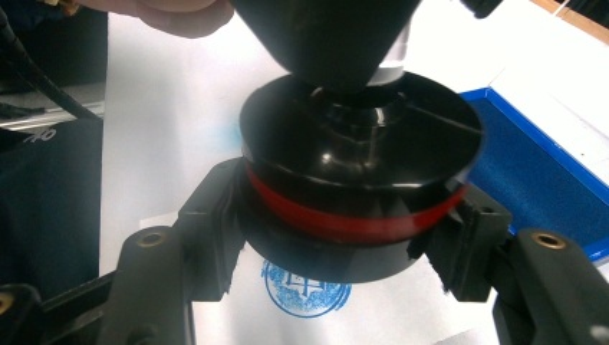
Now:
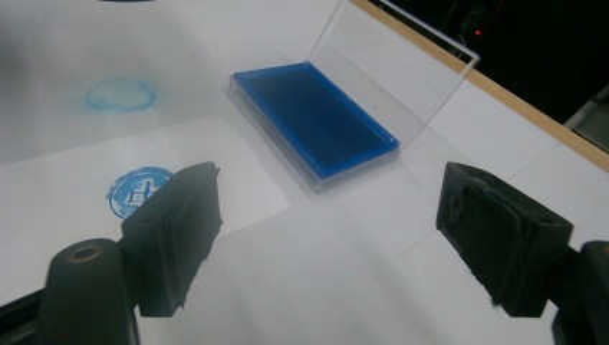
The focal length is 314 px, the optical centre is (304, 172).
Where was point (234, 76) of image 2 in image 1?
hidden
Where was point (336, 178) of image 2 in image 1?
hidden
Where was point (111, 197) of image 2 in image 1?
[267, 274]
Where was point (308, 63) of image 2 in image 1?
[489, 90]
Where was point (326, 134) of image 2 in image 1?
[534, 203]
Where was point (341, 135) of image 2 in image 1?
[556, 207]
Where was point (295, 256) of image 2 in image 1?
out of view
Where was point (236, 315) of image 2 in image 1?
out of view
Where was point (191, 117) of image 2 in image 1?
hidden
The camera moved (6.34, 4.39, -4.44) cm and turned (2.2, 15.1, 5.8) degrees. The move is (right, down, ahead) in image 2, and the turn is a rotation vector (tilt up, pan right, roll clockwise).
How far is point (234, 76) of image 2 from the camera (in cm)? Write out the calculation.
Match in image 1: hidden, so can't triangulate
Estimated depth ≈ 27.1 cm
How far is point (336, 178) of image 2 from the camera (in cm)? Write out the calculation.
Match in image 1: hidden, so can't triangulate
Estimated depth ≈ 22.3 cm
